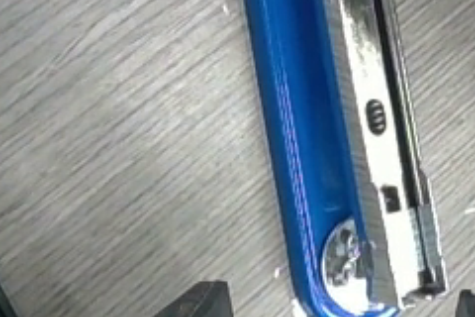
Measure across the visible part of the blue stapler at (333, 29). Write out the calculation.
True size ≈ 3.8 cm
Endpoints: (252, 43), (395, 20)
Size in pixels = sqrt((395 - 252)^2 + (43 - 20)^2) = 145 px
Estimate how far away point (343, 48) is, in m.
0.18
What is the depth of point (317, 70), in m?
0.20
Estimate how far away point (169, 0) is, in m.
0.19
